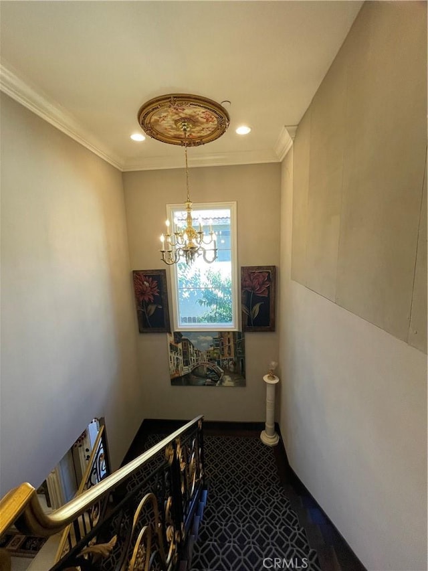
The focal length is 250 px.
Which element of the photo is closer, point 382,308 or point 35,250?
point 382,308

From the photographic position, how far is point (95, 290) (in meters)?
2.61

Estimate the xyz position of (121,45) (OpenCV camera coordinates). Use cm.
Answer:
(-50, -130, 137)

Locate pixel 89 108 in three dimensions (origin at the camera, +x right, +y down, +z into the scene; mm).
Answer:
(-964, -1372, 1958)

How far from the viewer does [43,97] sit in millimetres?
1751

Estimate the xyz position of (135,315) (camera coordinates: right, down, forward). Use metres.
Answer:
(-1.13, 0.43, 3.62)

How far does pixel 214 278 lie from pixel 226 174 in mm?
1360

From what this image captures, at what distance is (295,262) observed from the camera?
8.16 ft

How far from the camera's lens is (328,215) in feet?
5.33

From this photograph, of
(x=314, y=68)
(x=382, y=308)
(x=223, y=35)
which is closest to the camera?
(x=382, y=308)

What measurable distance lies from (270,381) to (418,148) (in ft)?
9.93

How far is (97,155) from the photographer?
8.74 feet

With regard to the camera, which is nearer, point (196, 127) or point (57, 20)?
point (57, 20)

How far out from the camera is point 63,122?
79.6 inches

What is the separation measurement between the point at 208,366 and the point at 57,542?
7.62 feet

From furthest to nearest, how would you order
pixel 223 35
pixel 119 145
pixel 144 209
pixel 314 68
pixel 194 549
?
pixel 144 209
pixel 119 145
pixel 194 549
pixel 314 68
pixel 223 35

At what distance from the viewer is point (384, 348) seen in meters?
1.10

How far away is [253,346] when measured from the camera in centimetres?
355

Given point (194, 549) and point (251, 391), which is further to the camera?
point (251, 391)

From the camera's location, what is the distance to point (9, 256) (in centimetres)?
158

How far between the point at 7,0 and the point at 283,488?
4.17m

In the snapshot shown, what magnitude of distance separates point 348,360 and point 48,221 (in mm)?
2293

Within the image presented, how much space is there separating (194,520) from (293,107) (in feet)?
11.5
